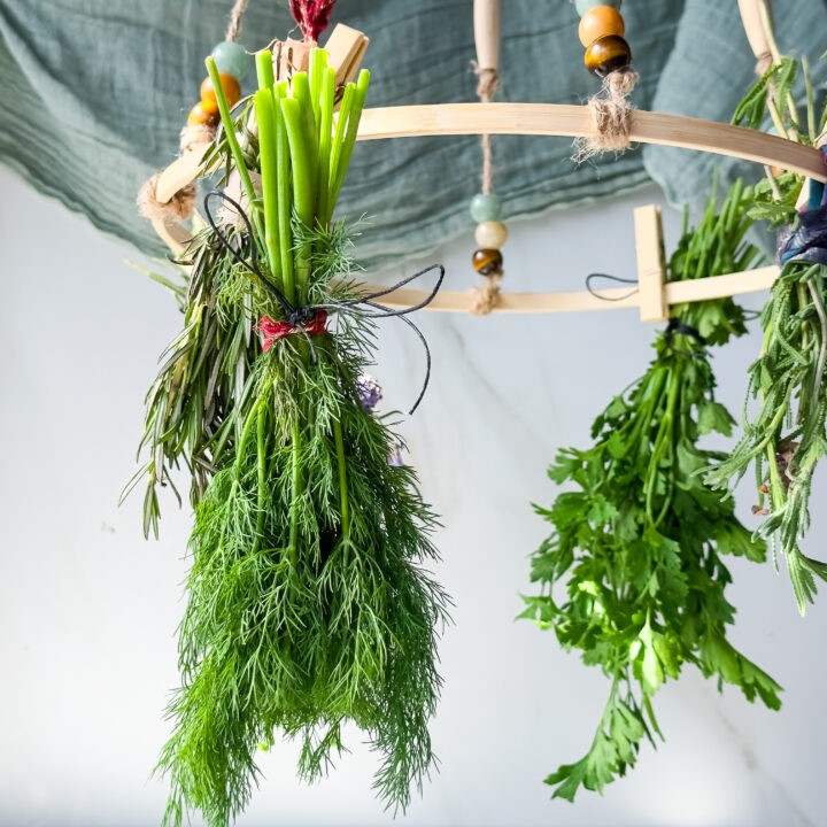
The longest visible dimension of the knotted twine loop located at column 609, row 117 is 4.2 cm.
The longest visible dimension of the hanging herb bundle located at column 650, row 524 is 34.8 cm.
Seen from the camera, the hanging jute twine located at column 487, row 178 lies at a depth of 82.5 cm.
